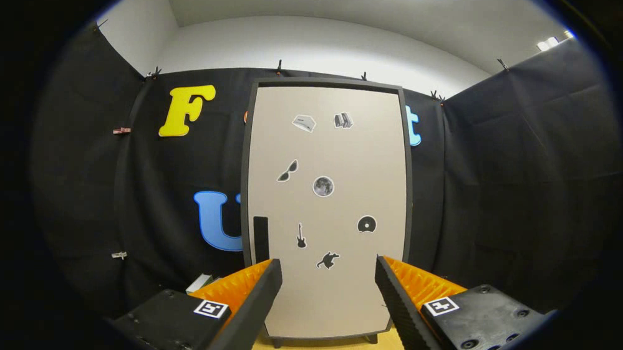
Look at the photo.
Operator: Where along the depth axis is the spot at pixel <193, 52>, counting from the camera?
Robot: approximately 41 inches
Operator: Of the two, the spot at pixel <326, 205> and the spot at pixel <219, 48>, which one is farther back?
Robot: the spot at pixel <219, 48>
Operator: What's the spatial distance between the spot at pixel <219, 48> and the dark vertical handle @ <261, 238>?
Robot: approximately 58 inches
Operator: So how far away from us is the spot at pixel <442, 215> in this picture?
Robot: approximately 40 inches
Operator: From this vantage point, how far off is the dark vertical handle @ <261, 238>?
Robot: approximately 16 inches
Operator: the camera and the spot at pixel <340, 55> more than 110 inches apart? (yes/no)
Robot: no
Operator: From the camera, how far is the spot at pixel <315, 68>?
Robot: approximately 47 inches
